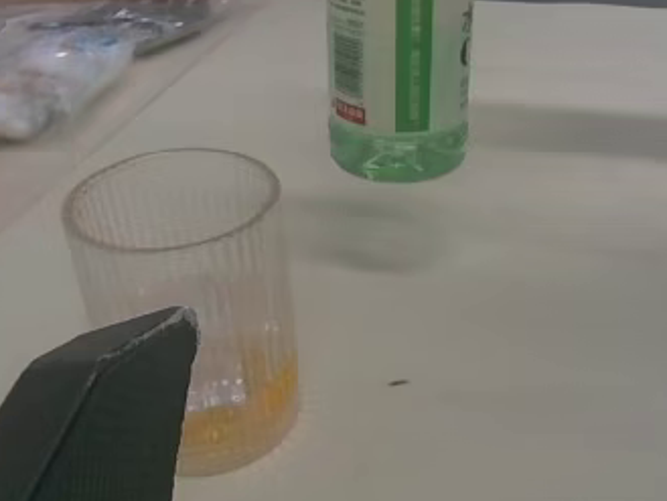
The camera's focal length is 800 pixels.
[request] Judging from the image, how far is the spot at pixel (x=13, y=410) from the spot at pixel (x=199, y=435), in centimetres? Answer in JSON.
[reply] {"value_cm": 20.1}
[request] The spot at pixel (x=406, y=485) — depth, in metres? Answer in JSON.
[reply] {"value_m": 0.269}
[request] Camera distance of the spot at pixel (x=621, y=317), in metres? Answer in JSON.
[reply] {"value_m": 0.333}
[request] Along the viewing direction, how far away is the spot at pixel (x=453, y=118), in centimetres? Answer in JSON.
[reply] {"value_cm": 37.8}
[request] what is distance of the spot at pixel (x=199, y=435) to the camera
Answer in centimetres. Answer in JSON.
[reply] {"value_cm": 26.7}
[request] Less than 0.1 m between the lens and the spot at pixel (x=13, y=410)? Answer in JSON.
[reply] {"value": true}
